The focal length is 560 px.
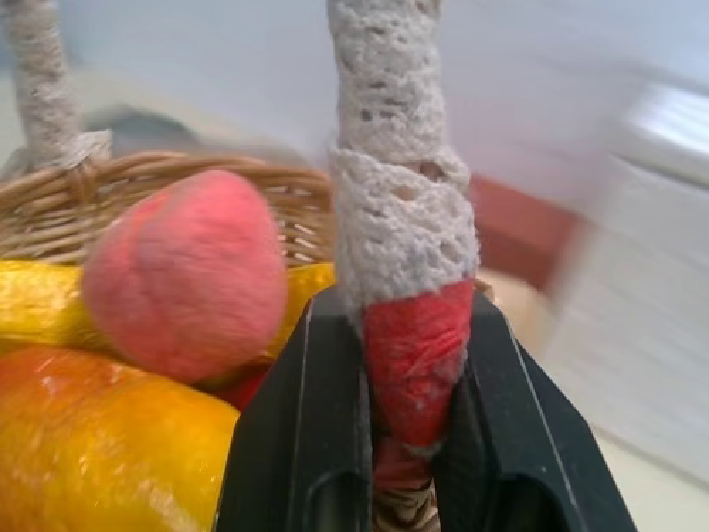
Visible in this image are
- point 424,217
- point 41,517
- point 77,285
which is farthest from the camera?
point 77,285

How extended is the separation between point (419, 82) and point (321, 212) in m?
0.183

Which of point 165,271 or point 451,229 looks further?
point 165,271

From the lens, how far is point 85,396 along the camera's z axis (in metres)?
0.143

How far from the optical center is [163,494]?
12.4 centimetres

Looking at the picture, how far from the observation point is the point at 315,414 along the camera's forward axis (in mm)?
60

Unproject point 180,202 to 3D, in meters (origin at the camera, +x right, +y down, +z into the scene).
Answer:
(-0.052, -0.019, 0.166)

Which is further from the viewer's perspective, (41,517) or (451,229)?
(41,517)

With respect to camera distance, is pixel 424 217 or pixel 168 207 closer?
pixel 424 217

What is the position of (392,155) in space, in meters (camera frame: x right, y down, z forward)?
(0.004, -0.013, 0.064)

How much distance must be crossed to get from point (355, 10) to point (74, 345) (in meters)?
0.146

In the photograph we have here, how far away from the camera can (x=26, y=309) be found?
169 millimetres

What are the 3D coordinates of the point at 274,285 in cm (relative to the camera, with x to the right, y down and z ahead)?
(-2.5, 0.6, 17.8)

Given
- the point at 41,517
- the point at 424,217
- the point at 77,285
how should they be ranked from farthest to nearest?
the point at 77,285
the point at 41,517
the point at 424,217

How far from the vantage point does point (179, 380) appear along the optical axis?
164mm

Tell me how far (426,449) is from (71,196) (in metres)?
0.200

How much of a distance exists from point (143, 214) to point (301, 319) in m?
0.111

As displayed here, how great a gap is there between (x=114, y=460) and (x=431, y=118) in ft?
0.357

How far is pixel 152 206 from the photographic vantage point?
0.170 m

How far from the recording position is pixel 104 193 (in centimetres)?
22.7

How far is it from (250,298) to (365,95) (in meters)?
0.113

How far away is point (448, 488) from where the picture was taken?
0.222 ft

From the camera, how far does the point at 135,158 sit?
9.15 inches
